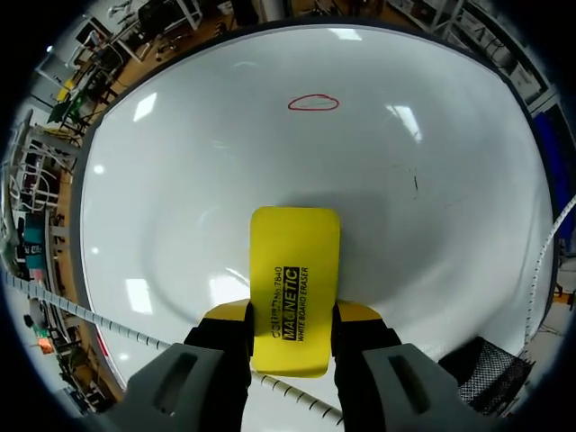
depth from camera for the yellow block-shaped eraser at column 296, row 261 Around 0.090m.
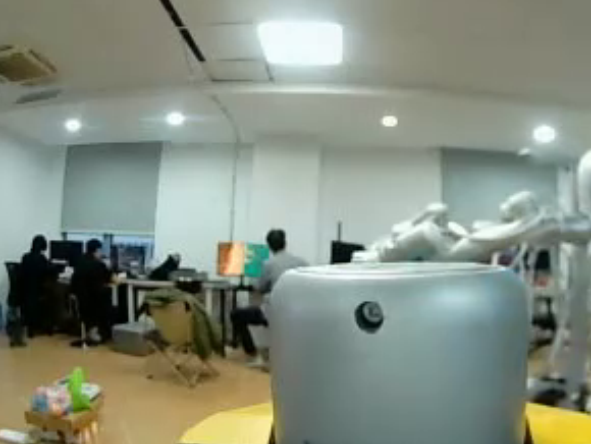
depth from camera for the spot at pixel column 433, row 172 Around 4.744m.
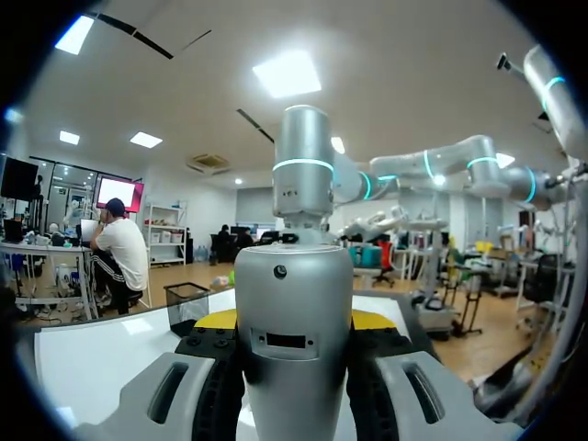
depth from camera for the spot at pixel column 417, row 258 Around 4.216m.
